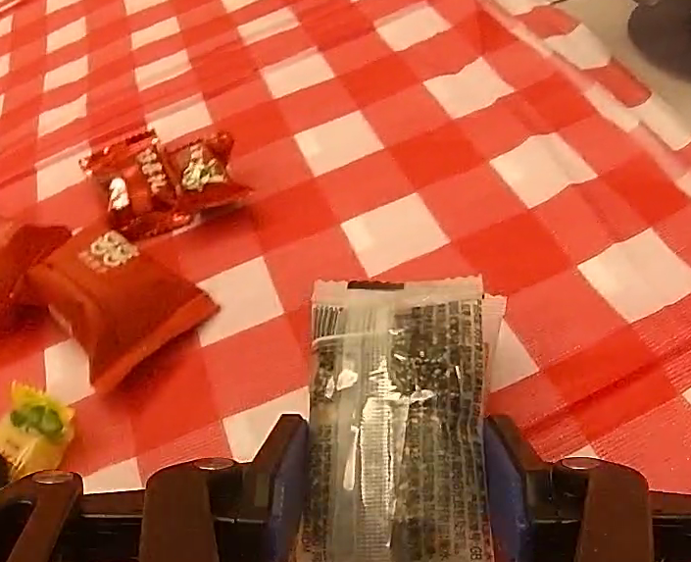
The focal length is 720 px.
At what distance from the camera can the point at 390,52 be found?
12.00 inches

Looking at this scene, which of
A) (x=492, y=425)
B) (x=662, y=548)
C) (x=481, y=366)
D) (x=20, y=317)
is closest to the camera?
(x=662, y=548)

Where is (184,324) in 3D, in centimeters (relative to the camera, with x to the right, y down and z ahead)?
(-5.0, 1.3, 22.4)

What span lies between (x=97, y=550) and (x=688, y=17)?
1.009 feet

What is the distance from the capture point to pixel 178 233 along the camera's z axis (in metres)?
0.260

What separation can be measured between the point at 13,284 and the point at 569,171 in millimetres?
194

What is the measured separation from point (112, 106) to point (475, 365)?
252 millimetres

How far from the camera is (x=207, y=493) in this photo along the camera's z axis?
9.0 cm

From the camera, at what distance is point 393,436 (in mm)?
140

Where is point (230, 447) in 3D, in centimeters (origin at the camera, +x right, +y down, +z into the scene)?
(-3.1, 4.5, 19.5)

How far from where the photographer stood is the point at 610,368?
182 mm

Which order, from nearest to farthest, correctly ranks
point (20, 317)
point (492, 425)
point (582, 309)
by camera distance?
1. point (492, 425)
2. point (582, 309)
3. point (20, 317)

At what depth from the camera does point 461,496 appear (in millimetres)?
133

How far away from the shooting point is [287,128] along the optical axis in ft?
0.938

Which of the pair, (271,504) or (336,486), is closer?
(271,504)

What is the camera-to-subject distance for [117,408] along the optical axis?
0.213 metres

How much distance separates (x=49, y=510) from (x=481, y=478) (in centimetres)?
8.2

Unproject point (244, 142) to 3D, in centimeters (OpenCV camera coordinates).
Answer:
(-4.0, -5.5, 28.6)

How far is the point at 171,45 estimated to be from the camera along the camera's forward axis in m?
0.363

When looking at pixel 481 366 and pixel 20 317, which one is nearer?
pixel 481 366

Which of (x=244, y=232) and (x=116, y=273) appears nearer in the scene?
(x=116, y=273)

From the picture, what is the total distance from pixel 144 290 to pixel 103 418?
0.137ft

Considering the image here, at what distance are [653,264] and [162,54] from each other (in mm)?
268
